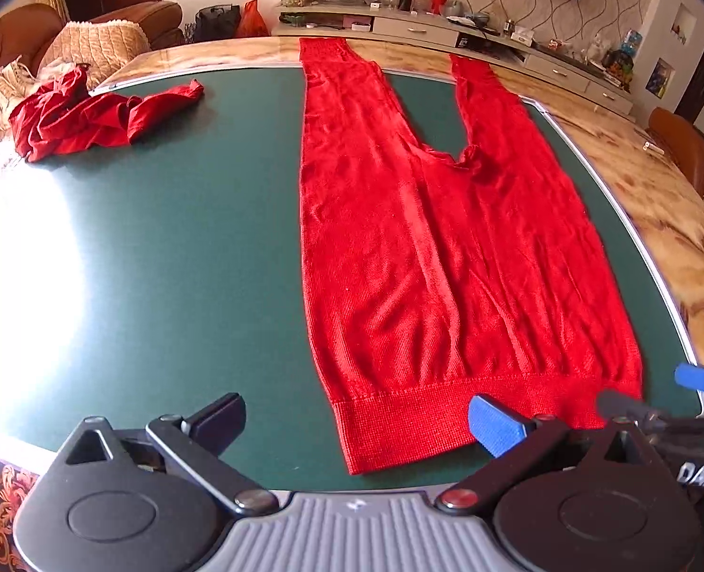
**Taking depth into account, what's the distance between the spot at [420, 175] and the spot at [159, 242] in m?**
0.24m

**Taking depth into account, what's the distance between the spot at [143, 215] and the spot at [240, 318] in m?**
0.15m

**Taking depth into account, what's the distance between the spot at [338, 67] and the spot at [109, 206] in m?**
0.40m

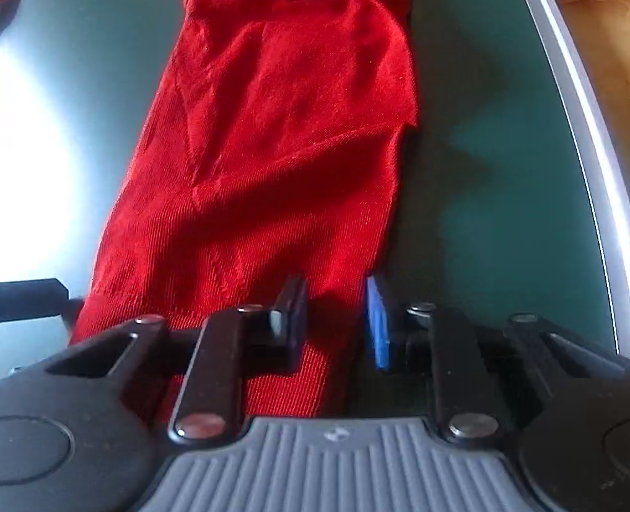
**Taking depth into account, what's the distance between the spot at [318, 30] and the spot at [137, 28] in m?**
0.16m

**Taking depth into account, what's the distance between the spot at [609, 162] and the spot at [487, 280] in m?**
0.07m

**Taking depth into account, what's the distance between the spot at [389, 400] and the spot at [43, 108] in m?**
0.30m

